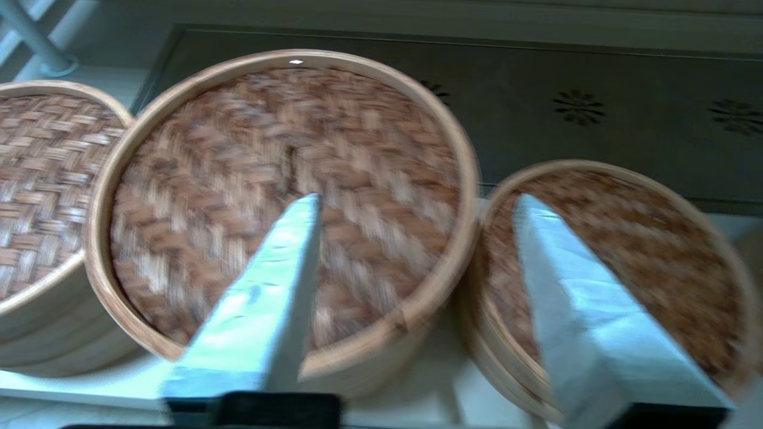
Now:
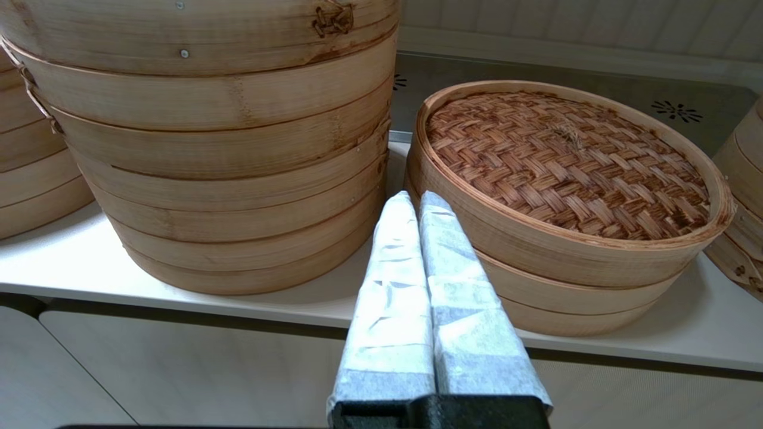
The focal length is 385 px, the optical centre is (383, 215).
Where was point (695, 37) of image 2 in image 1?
out of view
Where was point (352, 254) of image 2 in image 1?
[420, 359]
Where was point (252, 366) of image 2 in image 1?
out of view
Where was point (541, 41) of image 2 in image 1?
[594, 30]
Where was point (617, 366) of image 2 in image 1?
out of view
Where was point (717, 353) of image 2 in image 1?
out of view
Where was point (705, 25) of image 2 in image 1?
out of view
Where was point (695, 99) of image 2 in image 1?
out of view
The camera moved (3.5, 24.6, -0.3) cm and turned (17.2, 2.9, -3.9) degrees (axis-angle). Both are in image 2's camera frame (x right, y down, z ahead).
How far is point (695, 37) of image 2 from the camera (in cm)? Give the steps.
Match in image 1: out of view, so can't triangulate
Estimated depth ≈ 69.6 cm
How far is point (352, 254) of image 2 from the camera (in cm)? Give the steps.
Match in image 1: (420, 359)
Lens distortion: small
Corrected for the turn = (420, 359) rotated by (-17.2, -2.9, 3.9) degrees = (389, 514)
Shift in y = 514 - 254 = 260 px
Pixels from centre = 514 - 215 = 299 px
Depth = (focal length * move down - pixels from centre * move ahead) / shift = (385 * 24.6 - 299 * (-0.3)) / 260 = (9471 - (-89.7)) / 260 = 9560.7 / 260 = 36.8 cm
